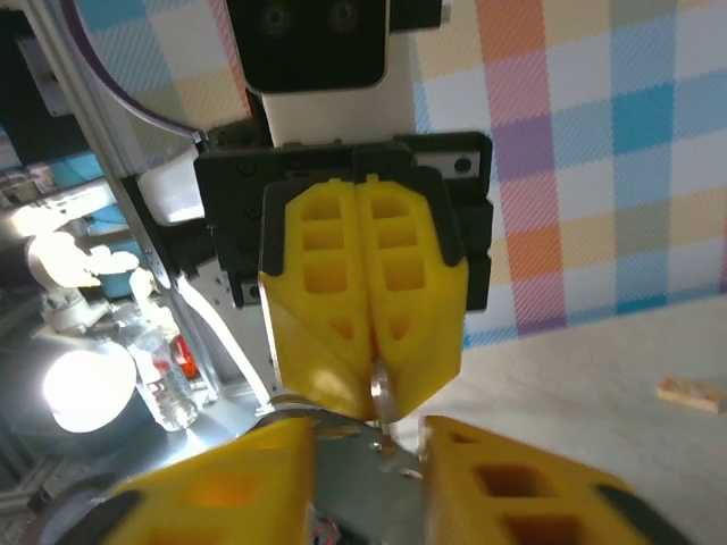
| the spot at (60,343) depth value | 25.2 in |
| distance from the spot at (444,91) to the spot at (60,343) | 26.1 in |
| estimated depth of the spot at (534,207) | 27.9 in |
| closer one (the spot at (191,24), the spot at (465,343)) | the spot at (191,24) |
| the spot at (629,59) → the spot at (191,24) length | 24.1 in |
